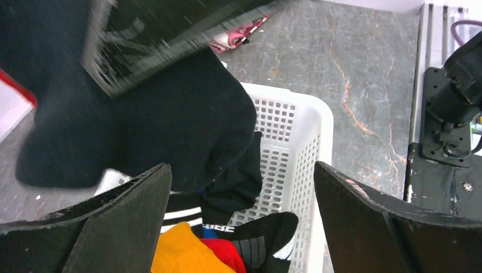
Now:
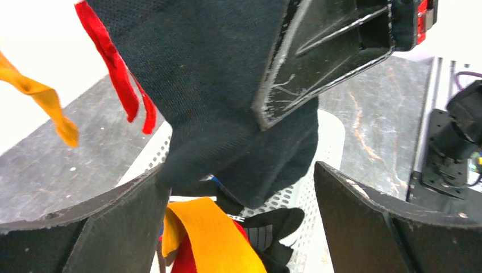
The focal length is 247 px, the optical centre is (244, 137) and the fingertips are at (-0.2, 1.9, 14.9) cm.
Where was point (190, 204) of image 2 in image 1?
[165, 238]
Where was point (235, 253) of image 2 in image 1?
out of view
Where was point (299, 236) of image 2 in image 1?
[295, 244]
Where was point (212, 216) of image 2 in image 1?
[188, 253]
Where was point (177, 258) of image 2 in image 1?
out of view
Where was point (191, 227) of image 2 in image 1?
[163, 271]
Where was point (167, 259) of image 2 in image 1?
out of view
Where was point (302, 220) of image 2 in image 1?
[296, 227]
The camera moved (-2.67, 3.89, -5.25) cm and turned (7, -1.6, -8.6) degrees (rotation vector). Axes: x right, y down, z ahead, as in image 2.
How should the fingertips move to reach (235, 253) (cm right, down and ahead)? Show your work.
Same point in image 1: out of view, so can't triangulate
Depth ≈ 25.2 cm
Right of the camera ≈ -1.0 cm
Down from the camera ≈ 12.0 cm
Offset = (right, down, depth) - fingertips = (-1.0, 12.0, 25.2) - (-0.2, 1.9, 14.9) = (-0.8, 10.1, 10.3) cm
Is that point where the fingertips would close? no
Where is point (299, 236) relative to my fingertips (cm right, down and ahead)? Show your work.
Same point in image 1: (295, 244)
Lens distortion: small
Without the rotation = (295, 244) rotated by (-7, 1.6, 8.6) degrees = (286, 290)
Parallax in y = 290 - 236 = 54 px
Pixels from centre = 290 - 137 = 153 px
Depth = (focal length * move down - pixels from centre * move ahead) / parallax = (247 * 3.89 - 153 * (-5.25)) / 54 = (960.83 - (-803.25)) / 54 = 1764.08 / 54 = 32.7 cm
Right of the camera = (x - centre x) * depth / focal length = (299 - 244) * 32.7 / 247 = 7.3 cm
Down from the camera = (y - centre y) * depth / focal length = (236 - 137) * 32.7 / 247 = 13.1 cm
Offset = (right, down, depth) - fingertips = (7.3, 13.1, 32.7) - (-0.2, 1.9, 14.9) = (7.5, 11.2, 17.8) cm
Is that point where the fingertips would close? no
